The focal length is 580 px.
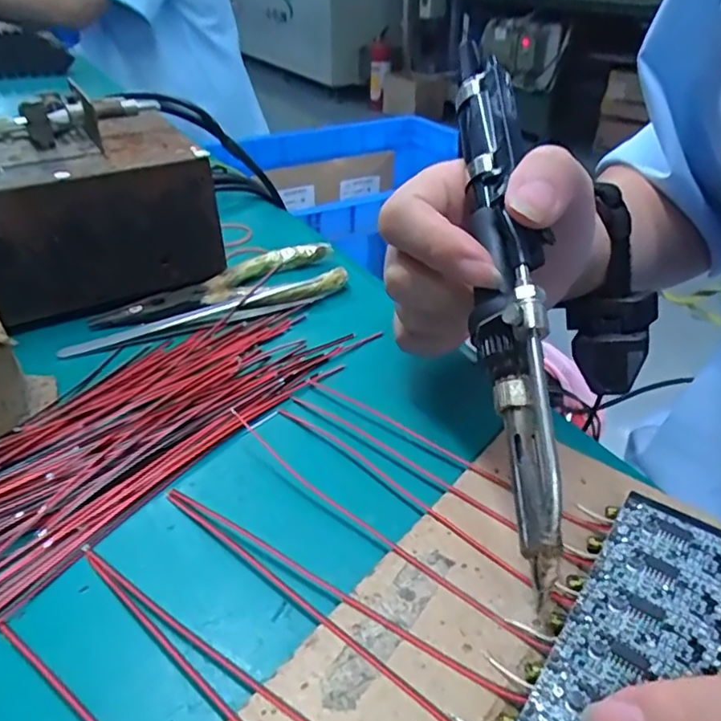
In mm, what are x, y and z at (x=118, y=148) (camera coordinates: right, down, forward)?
(-119, -104, 291)

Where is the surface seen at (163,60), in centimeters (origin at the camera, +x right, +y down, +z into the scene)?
(-40.8, -62.0, 122.4)

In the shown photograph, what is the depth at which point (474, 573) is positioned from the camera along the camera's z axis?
17.1 centimetres

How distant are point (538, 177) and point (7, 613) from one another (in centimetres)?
20.1

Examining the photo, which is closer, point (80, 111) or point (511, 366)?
point (511, 366)

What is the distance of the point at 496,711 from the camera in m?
0.14

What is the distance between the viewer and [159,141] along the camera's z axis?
0.30 metres

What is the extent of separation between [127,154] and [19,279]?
0.258ft

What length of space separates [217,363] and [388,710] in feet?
0.53

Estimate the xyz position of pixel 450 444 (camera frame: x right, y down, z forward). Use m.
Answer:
(0.035, 0.032, 0.221)

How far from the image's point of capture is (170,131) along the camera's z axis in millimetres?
324

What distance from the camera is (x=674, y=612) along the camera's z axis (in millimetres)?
154

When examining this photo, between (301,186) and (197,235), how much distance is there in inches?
38.05

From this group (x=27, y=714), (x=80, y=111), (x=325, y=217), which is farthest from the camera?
(x=325, y=217)

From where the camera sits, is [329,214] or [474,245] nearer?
[474,245]

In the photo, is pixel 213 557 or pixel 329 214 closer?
pixel 213 557

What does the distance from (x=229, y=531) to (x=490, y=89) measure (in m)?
0.18

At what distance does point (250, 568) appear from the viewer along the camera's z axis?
17.5 centimetres

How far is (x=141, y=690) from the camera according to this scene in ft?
0.49

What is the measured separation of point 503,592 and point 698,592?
0.05 meters

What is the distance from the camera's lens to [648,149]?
32.4 cm

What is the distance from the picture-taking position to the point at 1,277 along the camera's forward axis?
26.8 cm

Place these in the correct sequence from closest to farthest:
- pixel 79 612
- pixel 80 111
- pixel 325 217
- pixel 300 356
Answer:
pixel 79 612, pixel 300 356, pixel 80 111, pixel 325 217
